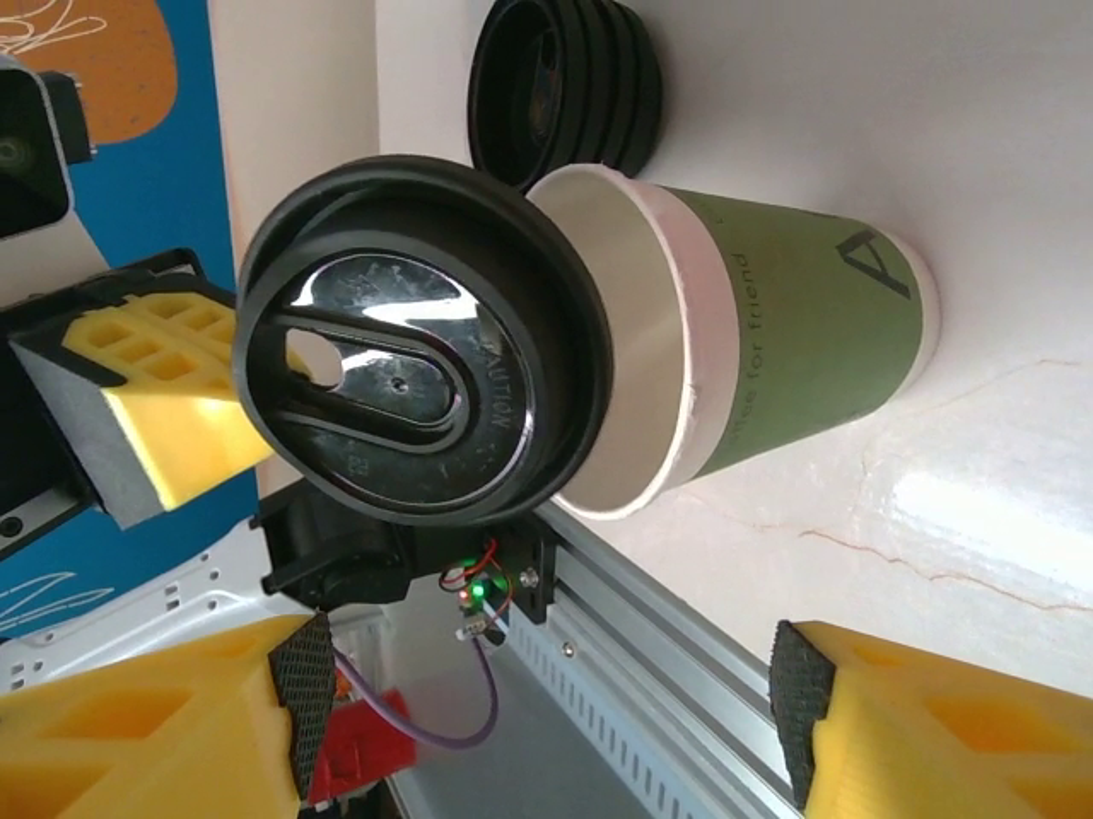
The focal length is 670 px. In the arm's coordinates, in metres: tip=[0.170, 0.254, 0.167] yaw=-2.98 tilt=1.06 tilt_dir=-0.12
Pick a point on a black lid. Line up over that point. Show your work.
Black lid: pixel (456, 307)
Spot straight below the gripper: (1079, 476)
Gap right in the image ~ -0.041 m
Gap up in the image ~ 0.044 m
Image right, in the arm's axes = (cos(yaw), sin(yaw)) = (cos(-2.98), sin(-2.98)) = (-0.987, -0.161)
Image up, in the arm's axes = (-sin(yaw), cos(yaw)) = (0.161, -0.987)
Move = gap right * image right + gap up * image up = -0.041 * (-0.987, -0.161) + 0.044 * (0.161, -0.987) = (0.048, -0.037) m
Goal = tip + move = (0.170, 0.254) + (0.048, -0.037) = (0.218, 0.217) m
Distance to move = sqrt(0.048**2 + (-0.037)**2) = 0.061 m
Lined up before the move (within 0.02 m)? 0.061 >= 0.02, so no
